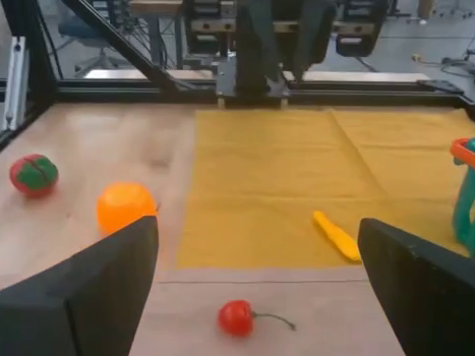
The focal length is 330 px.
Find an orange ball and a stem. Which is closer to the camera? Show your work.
Orange ball: at (126, 202), depth ≈ 28.9 cm
Stem: at (255, 314), depth ≈ 24.4 cm
Depths: 24.4 < 28.9
Answer: stem
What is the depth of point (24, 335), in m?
0.05
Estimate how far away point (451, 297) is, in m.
0.07
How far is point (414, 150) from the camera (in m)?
0.45
